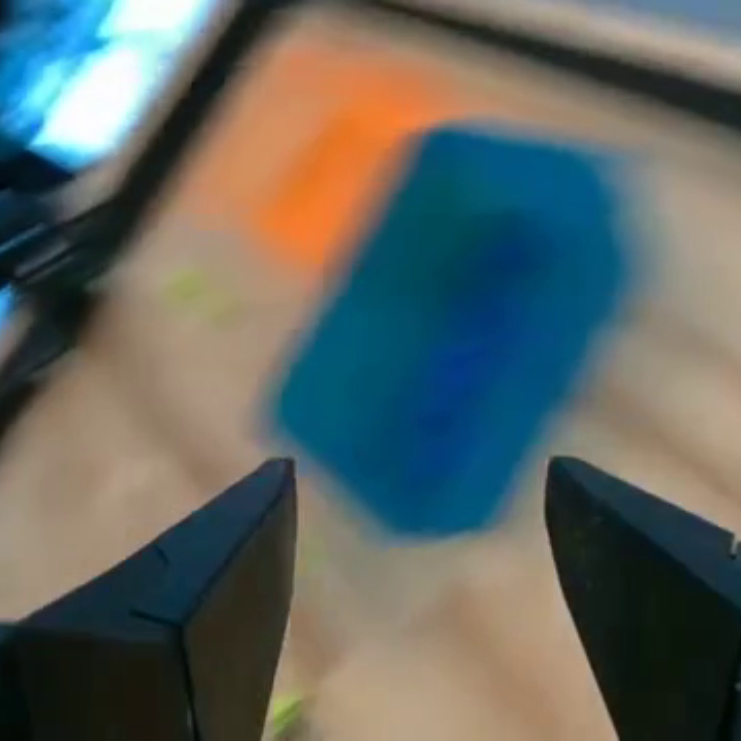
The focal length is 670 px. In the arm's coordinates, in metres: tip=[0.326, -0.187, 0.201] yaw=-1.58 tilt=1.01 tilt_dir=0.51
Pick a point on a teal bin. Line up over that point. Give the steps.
Teal bin: at (460, 350)
Where the gripper would land: (726, 608)
Error right in the picture ≈ -0.100 m
Error up in the picture ≈ 0.137 m
Picture right, in the arm's axes = (cos(yaw), sin(yaw)) = (cos(-1.58), sin(-1.58)) = (-0.009, -1.000)
Picture up, in the arm's axes = (-sin(yaw), cos(yaw)) = (1.000, -0.009)
Move = error right · picture right + error up · picture up = -0.100 · (-0.009, -1.000) + 0.137 · (1.000, -0.009) = (0.138, 0.099) m
Goal = tip + move = (0.326, -0.187) + (0.138, 0.099) = (0.464, -0.088) m
Length of the move = √(0.138² + 0.099²) = 0.170 m
Lined up before the move (within 0.02 m)? 0.170 ≥ 0.02, so no
